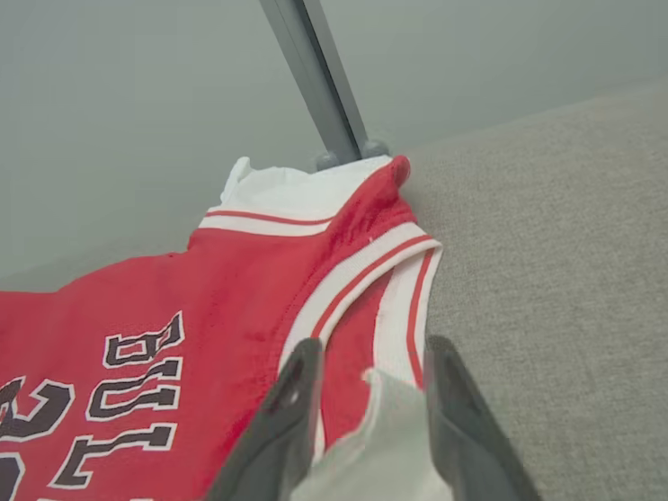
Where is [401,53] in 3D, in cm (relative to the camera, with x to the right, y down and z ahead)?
(8.5, -24.7, 59.0)

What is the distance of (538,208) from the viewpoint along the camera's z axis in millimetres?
223

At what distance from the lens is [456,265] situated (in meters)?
0.210

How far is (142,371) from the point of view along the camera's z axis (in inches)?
9.01

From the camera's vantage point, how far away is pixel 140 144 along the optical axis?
729 mm

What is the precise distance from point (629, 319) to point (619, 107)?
182mm

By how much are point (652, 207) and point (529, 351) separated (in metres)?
0.098

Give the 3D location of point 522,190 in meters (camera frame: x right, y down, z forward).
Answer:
(0.102, -0.033, 0.240)

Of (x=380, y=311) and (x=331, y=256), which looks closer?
(x=380, y=311)

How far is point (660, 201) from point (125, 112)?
2.300 feet

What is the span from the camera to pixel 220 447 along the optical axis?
168mm

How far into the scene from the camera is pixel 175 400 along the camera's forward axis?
0.657ft

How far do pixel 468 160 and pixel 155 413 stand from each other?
0.763 feet

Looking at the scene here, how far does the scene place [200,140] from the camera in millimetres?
713

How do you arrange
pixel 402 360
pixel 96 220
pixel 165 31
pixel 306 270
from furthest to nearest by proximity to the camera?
pixel 96 220 > pixel 165 31 > pixel 306 270 > pixel 402 360

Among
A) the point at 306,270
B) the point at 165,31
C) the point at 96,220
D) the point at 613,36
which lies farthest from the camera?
the point at 96,220

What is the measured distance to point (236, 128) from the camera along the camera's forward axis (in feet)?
2.271

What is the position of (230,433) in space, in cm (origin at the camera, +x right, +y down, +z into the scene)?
(-4.1, 7.2, 17.0)

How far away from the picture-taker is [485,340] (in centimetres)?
17.0

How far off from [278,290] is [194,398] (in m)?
0.063

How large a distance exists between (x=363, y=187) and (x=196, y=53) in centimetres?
49.1

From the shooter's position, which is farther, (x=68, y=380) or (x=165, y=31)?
(x=165, y=31)
